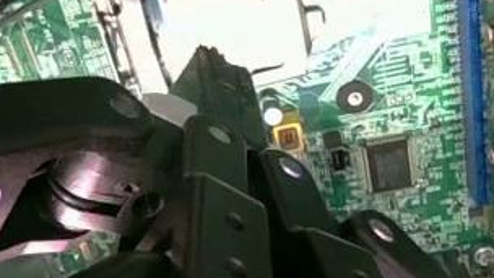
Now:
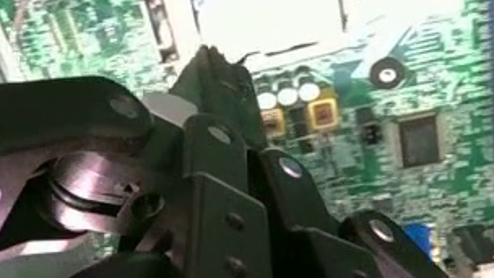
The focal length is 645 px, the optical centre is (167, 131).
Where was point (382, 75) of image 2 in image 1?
[350, 98]
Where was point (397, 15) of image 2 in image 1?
[364, 37]
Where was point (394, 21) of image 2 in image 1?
[360, 44]
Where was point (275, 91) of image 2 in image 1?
hidden
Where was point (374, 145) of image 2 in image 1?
[342, 170]
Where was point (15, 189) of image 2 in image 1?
on the gripper
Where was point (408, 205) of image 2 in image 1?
hidden
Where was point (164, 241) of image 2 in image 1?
on the gripper
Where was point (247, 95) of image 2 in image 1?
on the gripper
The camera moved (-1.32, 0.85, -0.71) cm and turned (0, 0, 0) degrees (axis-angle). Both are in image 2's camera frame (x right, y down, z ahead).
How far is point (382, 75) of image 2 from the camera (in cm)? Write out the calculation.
Match in image 1: (350, 98)
Lens distortion: small
With the camera's turn undone = (350, 98) rotated by (0, 0, 0) degrees = (350, 98)
Shift in x = 350 − 382 = -32 px
Pixels from centre = 350 − 167 = 183 px
Depth = (focal length × move right − pixels from centre × move ahead) ÷ shift = (645 × (-1.32) − 183 × (-0.71)) ÷ (-32) = (-851.4 − (-129.93)) ÷ (-32) = -721.47 ÷ (-32) = 22.5 cm
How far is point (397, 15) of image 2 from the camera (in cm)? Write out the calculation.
Match in image 1: (364, 37)
Lens distortion: small
With the camera's turn undone = (364, 37) rotated by (0, 0, 0) degrees = (364, 37)
Shift in x = 364 − 397 = -33 px
Pixels from centre = 364 − 167 = 197 px
Depth = (focal length × move right − pixels from centre × move ahead) ÷ shift = (645 × (-1.32) − 197 × (-0.71)) ÷ (-33) = (-851.4 − (-139.87)) ÷ (-33) = -711.53 ÷ (-33) = 21.6 cm
